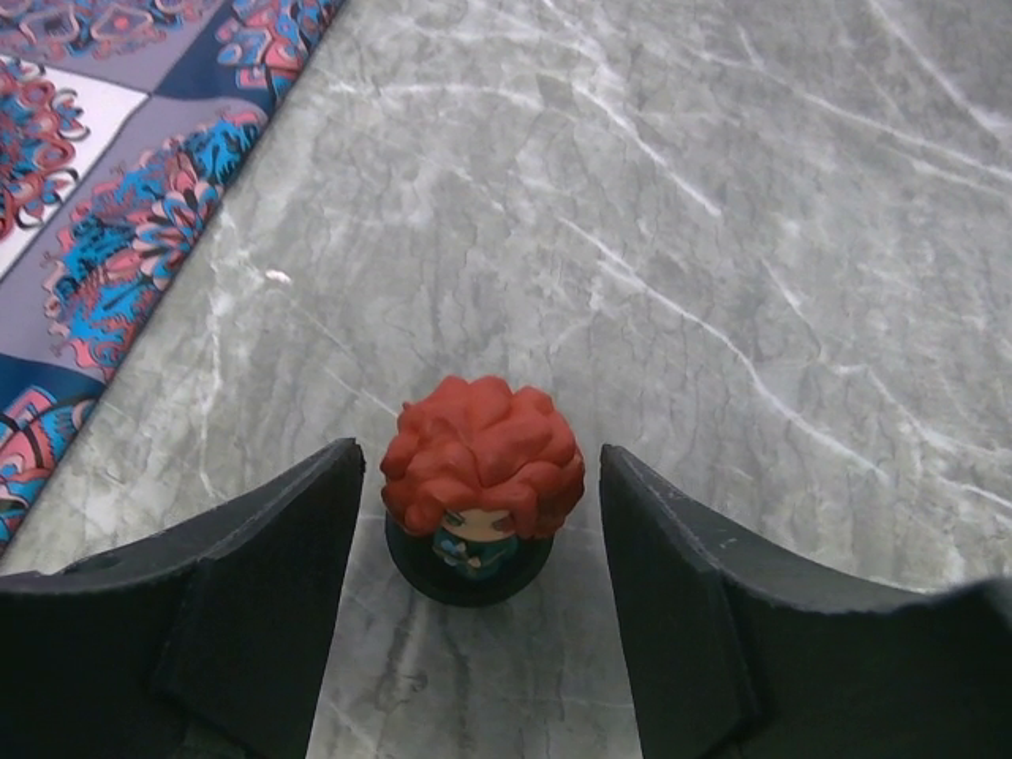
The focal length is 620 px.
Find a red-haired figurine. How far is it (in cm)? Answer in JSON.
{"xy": [483, 462], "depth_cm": 12.4}
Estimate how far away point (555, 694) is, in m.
0.156
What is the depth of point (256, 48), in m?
0.243
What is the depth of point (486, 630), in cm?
16.2
